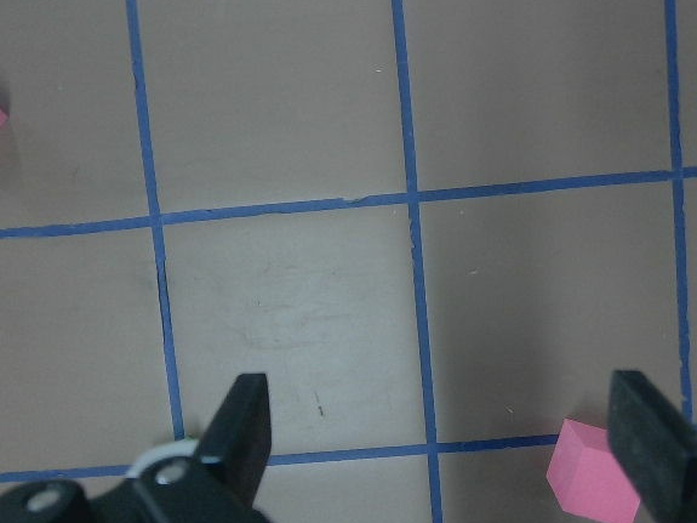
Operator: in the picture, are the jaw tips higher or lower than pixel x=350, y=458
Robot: Higher
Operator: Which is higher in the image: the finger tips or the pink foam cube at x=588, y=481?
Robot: The finger tips
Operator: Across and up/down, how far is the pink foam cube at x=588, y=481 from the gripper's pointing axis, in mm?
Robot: 142 mm right, 219 mm down
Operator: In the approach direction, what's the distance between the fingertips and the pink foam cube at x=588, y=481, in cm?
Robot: Roughly 27.9 cm
